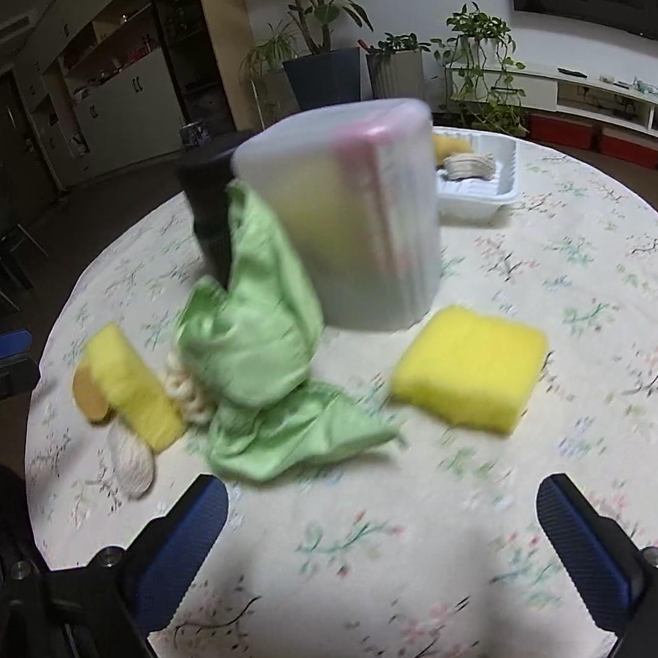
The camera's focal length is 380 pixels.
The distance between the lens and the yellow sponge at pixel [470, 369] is 17.4 cm.
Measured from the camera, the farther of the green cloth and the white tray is the white tray.
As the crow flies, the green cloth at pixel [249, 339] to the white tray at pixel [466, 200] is 21.6 cm.
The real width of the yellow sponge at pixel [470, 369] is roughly 6.5 cm.
